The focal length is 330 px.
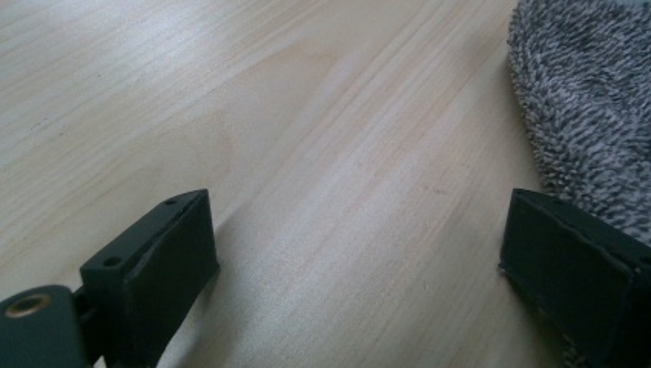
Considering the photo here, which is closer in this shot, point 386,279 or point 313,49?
point 386,279

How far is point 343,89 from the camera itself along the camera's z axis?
0.435 ft

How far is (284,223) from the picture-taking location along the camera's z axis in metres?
0.11

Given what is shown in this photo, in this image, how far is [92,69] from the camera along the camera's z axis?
0.446 feet

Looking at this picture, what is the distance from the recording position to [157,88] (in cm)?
13.1

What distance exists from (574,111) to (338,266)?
0.281ft

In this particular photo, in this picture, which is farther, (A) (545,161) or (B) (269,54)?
(B) (269,54)

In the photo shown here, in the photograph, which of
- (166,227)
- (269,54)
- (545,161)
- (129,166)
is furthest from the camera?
(269,54)

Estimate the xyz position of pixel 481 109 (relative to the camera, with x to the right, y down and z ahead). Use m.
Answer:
(0.060, -0.029, 0.128)

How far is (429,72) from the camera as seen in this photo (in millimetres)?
137

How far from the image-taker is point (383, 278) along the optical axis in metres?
0.10

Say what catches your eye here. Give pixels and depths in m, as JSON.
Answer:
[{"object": "folded grey fleecy cloth", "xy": [590, 98], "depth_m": 0.096}]

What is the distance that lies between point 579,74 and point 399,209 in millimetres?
75

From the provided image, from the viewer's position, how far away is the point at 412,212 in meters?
0.11

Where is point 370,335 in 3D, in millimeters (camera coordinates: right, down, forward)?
(12, 42, 92)

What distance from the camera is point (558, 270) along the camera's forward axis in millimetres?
70

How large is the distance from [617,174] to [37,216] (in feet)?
0.55

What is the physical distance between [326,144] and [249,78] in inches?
1.75
